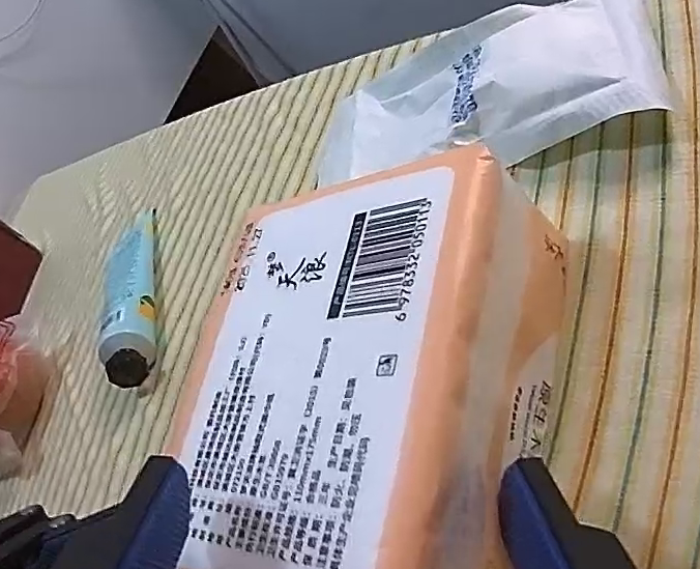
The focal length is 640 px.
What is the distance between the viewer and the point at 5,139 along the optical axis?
53.9cm

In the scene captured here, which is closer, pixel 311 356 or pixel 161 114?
pixel 311 356

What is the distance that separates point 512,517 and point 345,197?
3.19 inches

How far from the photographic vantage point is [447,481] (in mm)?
104

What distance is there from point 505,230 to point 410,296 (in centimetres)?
2.5

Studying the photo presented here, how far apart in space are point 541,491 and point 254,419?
0.202 ft

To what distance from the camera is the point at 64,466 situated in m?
0.26

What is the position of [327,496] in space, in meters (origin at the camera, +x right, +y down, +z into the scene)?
(-0.004, 0.038, 0.111)

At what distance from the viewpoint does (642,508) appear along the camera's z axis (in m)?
0.12

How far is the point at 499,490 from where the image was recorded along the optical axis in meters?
0.11

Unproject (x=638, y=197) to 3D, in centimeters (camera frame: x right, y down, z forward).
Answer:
(7.4, -2.3, 15.2)

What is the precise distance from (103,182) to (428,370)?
1.069 feet

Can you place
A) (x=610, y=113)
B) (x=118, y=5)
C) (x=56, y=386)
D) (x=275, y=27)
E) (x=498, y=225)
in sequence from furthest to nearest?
(x=275, y=27)
(x=118, y=5)
(x=56, y=386)
(x=610, y=113)
(x=498, y=225)

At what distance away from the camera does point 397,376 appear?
0.12m

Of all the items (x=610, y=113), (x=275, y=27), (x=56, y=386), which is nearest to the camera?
(x=610, y=113)

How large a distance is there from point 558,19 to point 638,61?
0.106 ft

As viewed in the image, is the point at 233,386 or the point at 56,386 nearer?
the point at 233,386

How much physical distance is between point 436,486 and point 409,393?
0.02 metres

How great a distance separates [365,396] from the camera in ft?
0.38

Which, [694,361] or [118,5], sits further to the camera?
[118,5]

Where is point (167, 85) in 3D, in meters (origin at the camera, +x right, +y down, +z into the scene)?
(-0.207, -0.227, 0.683)

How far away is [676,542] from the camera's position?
11.1 centimetres

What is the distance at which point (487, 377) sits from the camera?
11.7cm
